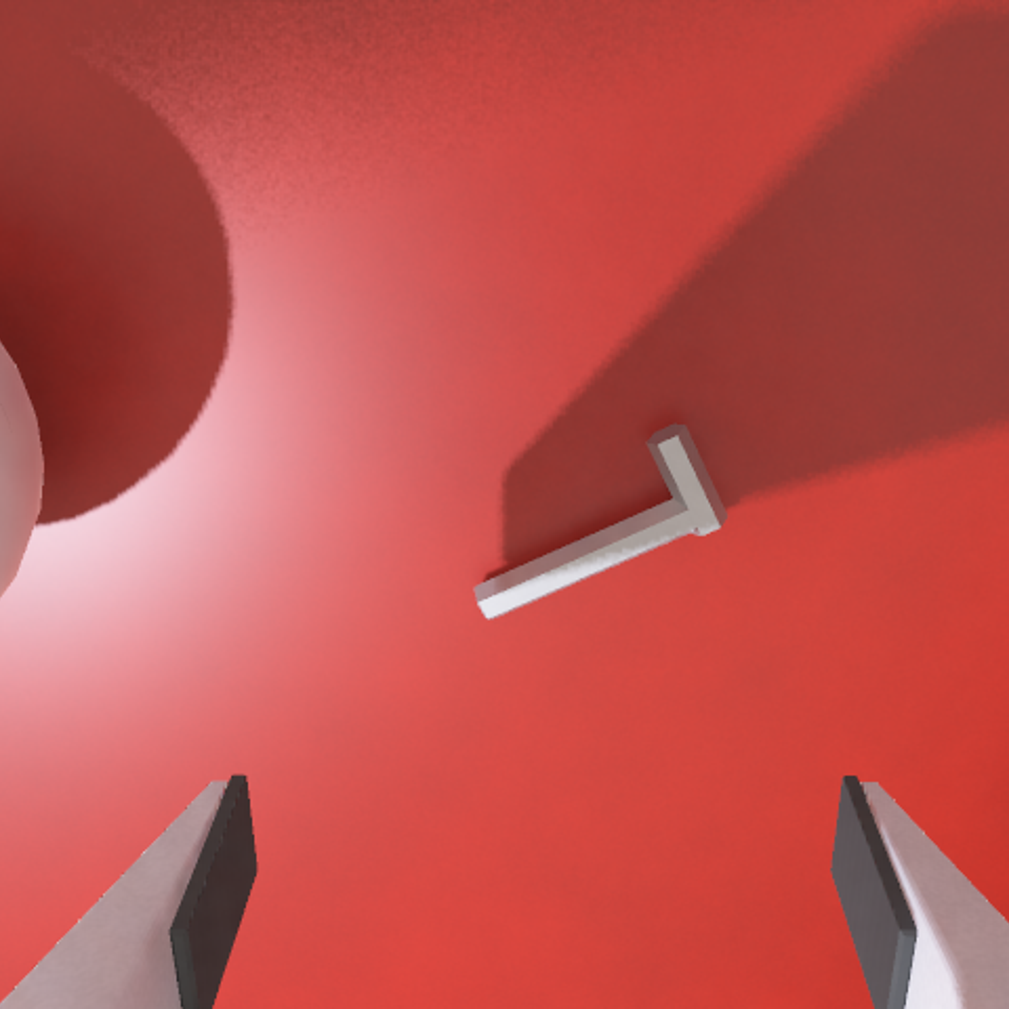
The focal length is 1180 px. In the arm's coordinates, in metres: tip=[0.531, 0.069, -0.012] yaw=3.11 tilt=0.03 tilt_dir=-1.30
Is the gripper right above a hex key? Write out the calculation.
Hex key: at (623, 537)
Spot straight below the gripper: (548, 622)
Gap right in the image ≈ 0.012 m
Gap up in the image ≈ 0.019 m
Image right, in the arm's axes = (cos(yaw), sin(yaw)) = (cos(3.11), sin(3.11)) = (-1.000, 0.032)
Image up, in the arm's axes = (-sin(yaw), cos(yaw)) = (-0.032, -1.000)
Move = gap right × image right + gap up × image up = 0.012 × (-1.000, 0.032) + 0.019 × (-0.032, -1.000) = (-0.013, -0.019) m
New position = tip + move = (0.531, 0.069) + (-0.013, -0.019) = (0.518, 0.050) m
Length of the move = √((-0.013)² + (-0.019)²) = 0.023 m
Lined up (within 0.02 m)? 0.023 ≥ 0.02, so no
